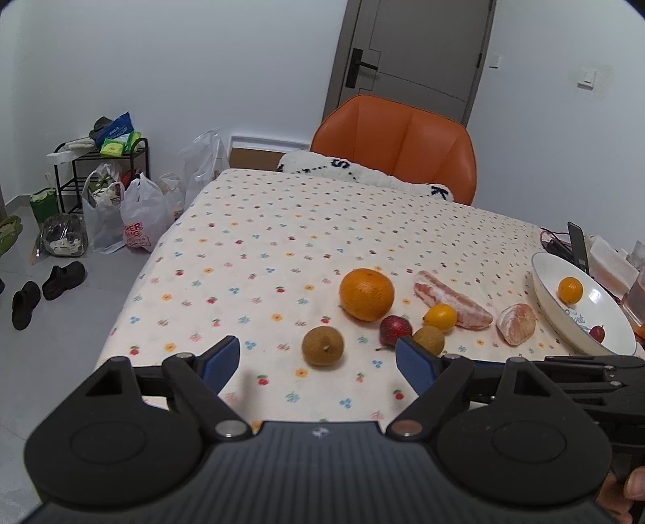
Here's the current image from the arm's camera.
Prompt: How far from the camera would you say the spot at (217, 38) is in cm?
Response: 116.2 cm.

Prompt: Quick check: how far is the white bowl at (564, 323) from the spot at (208, 177) in cm?
Response: 149.5 cm.

Prompt: In terms of depth, which comes first from the camera: the white bowl at (564, 323) or the spot at (340, 193)?
Response: The white bowl at (564, 323).

Prompt: Give the depth of the spot at (171, 90) relative to the camera. (Unit: cm)
Response: 128.9 cm.

Prompt: How far is the spot at (284, 391) from me, looking through this camera in cm?
Response: 17.1 cm.

Prompt: What is the distance between the camera and the spot at (208, 177) in cm?
Response: 137.7 cm.

Prompt: Which object lies further away from the lens, the spot at (167, 366) or the spot at (75, 309)?
Response: The spot at (75, 309).

